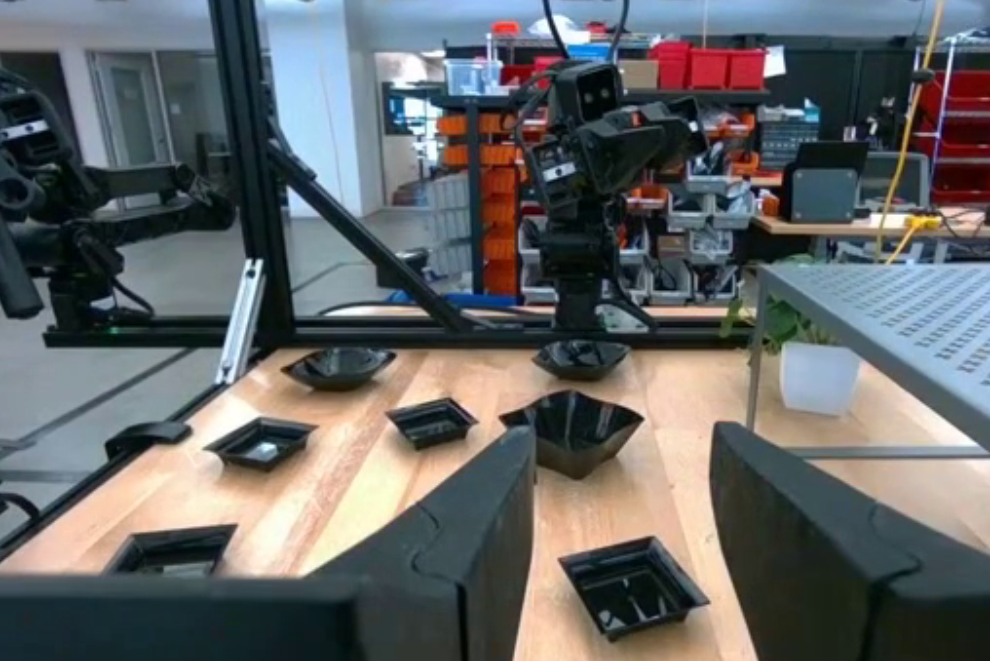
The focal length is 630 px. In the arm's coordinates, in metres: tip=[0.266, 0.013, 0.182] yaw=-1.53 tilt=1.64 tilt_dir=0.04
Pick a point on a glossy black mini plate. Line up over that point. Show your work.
Glossy black mini plate: pixel (638, 591)
Going straight down, the gripper lands: below the image
Gap right in the image ≈ 0.033 m
Gap up in the image ≈ 0.191 m
Image right, in the arm's axes = (cos(yaw), sin(yaw)) = (cos(-1.53), sin(-1.53)) = (0.041, -0.999)
Image up, in the arm's axes = (-sin(yaw), cos(yaw)) = (0.999, 0.041)
Move = gap right * image right + gap up * image up = 0.033 * (0.041, -0.999) + 0.191 * (0.999, 0.041) = (0.192, -0.025) m
New position = tip + move = (0.266, 0.013) + (0.192, -0.025) = (0.458, -0.012) m
Distance to move = sqrt(0.192^2 + (-0.025)^2) = 0.194 m
Lined up before moving (within 0.02 m)? 0.194 >= 0.02, so no
